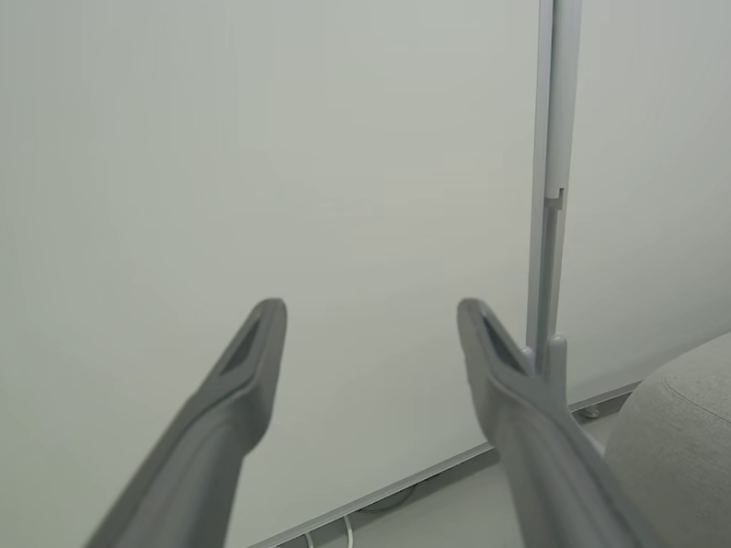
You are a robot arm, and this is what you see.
**Quick one: depth of the spot at (x=190, y=422) (cm)?**
approximately 7.4cm

**From the viewpoint of this shot, is the spot at (x=414, y=438) under 30cm away?**
no

**Which is further into the scene, the spot at (x=8, y=442) or the spot at (x=650, y=245)?**
the spot at (x=650, y=245)

